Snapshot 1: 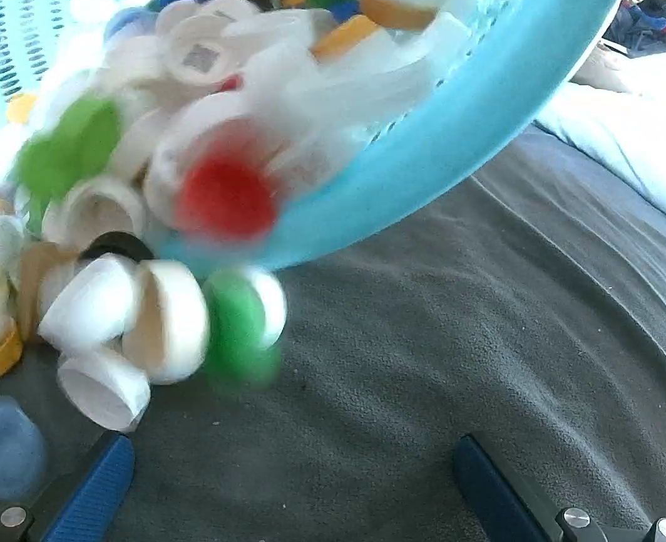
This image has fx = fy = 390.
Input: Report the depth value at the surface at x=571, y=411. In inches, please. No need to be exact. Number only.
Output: 5
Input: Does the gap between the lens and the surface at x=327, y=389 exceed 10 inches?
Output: No.
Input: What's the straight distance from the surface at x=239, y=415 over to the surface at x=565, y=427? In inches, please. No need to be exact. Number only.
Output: 5
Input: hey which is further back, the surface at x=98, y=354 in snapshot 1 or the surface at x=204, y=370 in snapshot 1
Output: surface at x=204, y=370 in snapshot 1
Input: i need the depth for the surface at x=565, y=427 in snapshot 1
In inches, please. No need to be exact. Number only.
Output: 4
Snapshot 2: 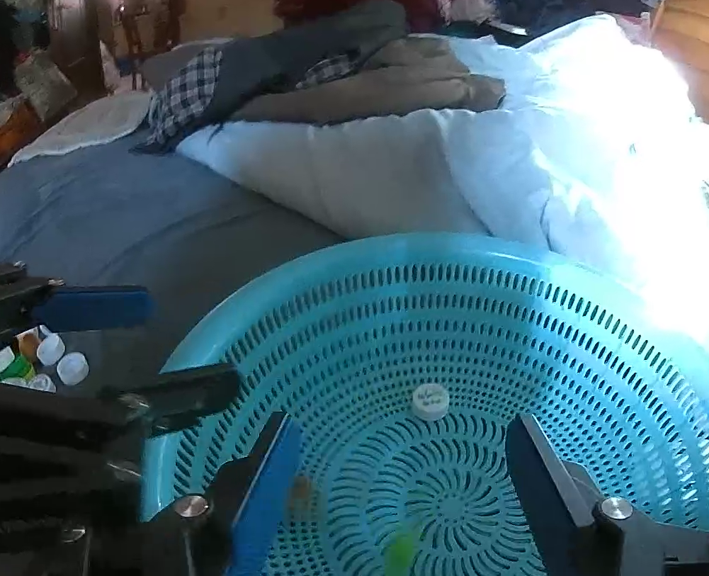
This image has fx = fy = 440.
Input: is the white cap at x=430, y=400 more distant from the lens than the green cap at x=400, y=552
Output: Yes.
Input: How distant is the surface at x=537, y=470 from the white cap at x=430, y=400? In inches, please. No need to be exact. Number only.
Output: 10
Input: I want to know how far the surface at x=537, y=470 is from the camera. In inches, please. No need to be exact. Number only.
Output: 3
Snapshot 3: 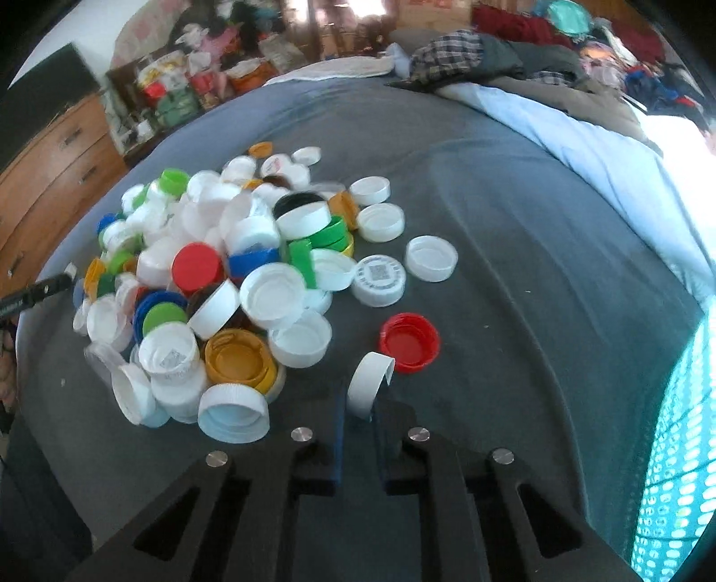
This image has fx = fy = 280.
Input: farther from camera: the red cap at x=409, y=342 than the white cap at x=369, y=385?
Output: Yes.
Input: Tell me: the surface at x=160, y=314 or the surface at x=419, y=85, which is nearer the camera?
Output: surface at x=160, y=314
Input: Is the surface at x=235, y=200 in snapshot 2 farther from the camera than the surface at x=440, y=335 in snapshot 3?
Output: Yes.
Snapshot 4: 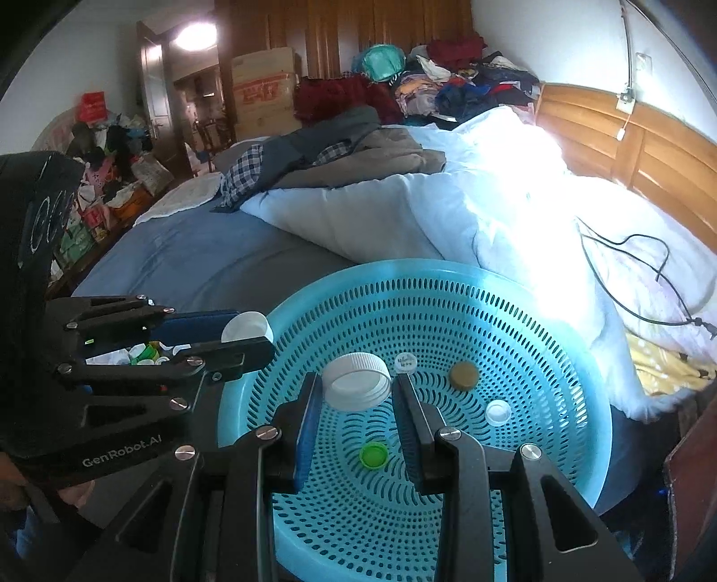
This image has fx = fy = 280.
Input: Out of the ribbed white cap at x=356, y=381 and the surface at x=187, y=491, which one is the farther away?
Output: ribbed white cap at x=356, y=381
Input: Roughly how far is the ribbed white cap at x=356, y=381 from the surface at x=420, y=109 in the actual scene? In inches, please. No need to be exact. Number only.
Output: 68
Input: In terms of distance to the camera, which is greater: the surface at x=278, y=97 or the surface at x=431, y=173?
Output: surface at x=278, y=97
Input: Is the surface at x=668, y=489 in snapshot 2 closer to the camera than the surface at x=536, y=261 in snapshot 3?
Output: No.
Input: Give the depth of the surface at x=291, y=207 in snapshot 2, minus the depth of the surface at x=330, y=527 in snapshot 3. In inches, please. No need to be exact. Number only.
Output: 20
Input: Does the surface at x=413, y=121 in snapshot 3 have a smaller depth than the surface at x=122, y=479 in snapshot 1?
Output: No.
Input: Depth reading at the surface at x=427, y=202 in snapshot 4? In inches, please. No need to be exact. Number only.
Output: 20
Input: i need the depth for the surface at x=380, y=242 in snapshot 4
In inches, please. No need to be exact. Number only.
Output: 20
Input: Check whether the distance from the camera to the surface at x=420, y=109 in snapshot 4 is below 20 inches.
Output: No.
